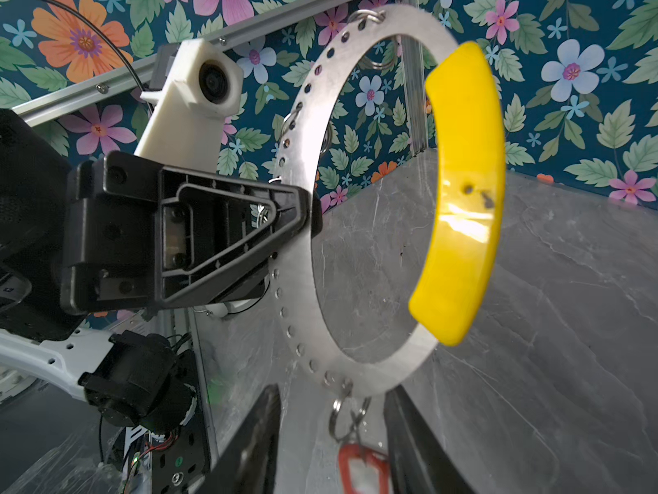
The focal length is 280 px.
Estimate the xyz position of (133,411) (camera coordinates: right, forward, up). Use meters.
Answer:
(-0.231, 0.335, -0.181)

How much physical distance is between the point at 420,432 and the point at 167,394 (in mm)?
410

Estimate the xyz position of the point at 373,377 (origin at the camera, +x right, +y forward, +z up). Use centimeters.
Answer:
(1.6, 9.7, -4.2)

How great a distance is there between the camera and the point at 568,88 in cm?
46.9

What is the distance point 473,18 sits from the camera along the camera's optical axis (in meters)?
0.543

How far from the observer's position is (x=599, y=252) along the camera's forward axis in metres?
0.406

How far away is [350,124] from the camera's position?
2.355ft

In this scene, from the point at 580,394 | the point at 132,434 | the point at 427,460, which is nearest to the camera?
the point at 427,460

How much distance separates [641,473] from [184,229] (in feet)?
1.364

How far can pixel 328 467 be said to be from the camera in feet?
1.062

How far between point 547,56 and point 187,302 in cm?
65.5

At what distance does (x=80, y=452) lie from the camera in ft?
1.395

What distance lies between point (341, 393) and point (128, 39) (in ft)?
2.020

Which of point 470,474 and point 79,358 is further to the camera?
point 79,358

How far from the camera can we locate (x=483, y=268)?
0.072 meters

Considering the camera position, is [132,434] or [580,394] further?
[132,434]

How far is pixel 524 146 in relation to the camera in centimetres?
58.1

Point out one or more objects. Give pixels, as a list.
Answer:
- red-tagged key (364, 466)
